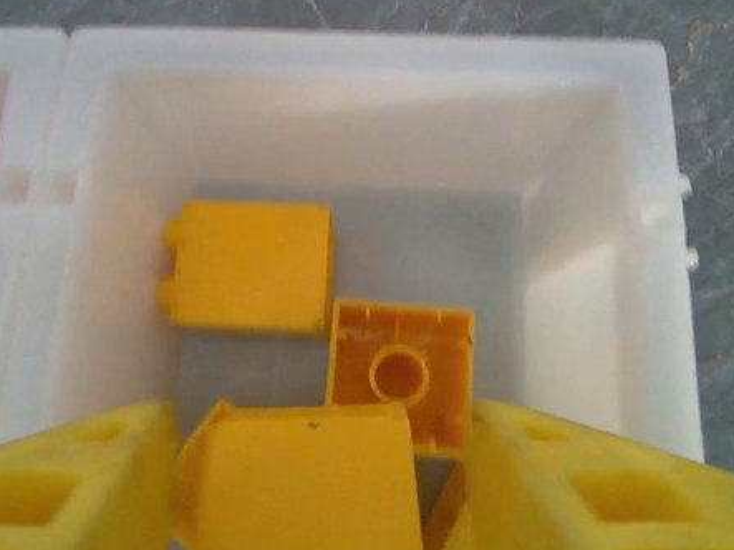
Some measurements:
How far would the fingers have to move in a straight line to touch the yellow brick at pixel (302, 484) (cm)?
My estimate: 1.9 centimeters.
